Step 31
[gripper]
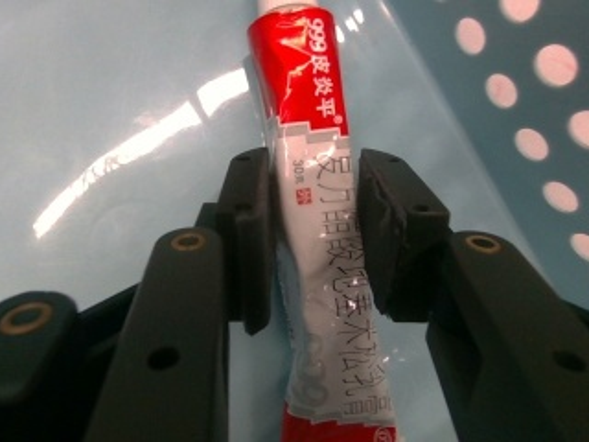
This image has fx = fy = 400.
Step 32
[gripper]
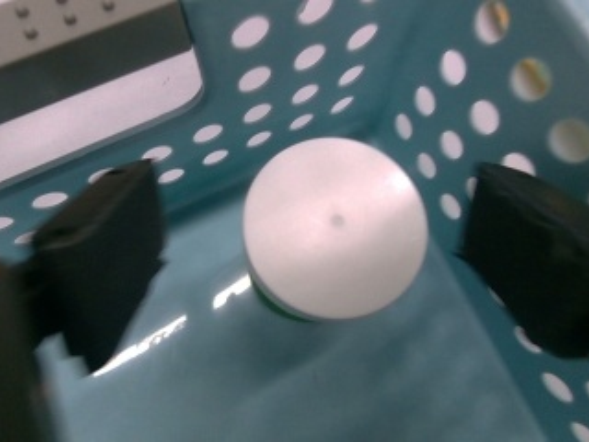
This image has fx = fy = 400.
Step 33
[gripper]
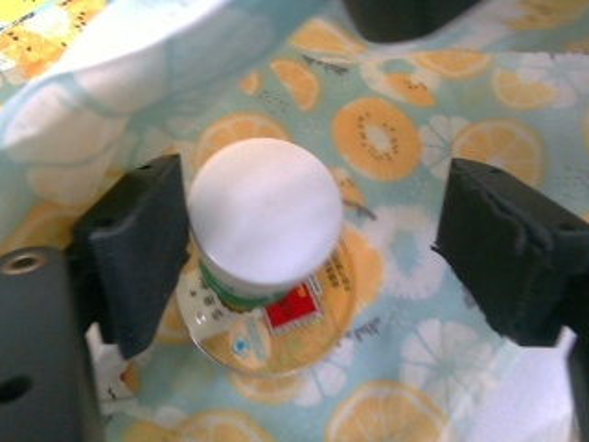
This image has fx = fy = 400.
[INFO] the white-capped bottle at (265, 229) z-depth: 4.0 in
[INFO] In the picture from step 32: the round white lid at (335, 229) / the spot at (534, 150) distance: 1.9 in
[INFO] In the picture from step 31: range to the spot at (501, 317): 2.2 in
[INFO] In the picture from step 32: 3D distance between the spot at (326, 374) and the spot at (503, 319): 2.3 in
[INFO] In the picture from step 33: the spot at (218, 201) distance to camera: 3.8 in
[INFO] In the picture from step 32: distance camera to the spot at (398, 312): 5.4 in
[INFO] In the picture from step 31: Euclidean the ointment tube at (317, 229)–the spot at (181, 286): 1.5 in
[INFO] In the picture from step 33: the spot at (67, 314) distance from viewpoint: 2.4 in
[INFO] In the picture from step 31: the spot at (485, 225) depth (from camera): 4.6 in
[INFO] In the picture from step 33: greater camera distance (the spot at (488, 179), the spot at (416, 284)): the spot at (416, 284)
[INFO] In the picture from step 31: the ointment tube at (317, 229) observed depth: 3.6 in
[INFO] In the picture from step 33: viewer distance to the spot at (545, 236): 2.9 in
